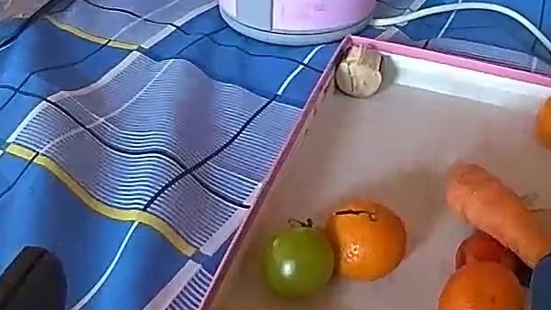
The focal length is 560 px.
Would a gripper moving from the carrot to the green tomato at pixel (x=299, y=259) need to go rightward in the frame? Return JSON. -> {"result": "no"}
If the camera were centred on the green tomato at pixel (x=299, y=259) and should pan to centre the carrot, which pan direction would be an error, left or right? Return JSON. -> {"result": "left"}
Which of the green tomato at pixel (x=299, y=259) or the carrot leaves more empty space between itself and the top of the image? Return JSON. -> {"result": "the green tomato"}
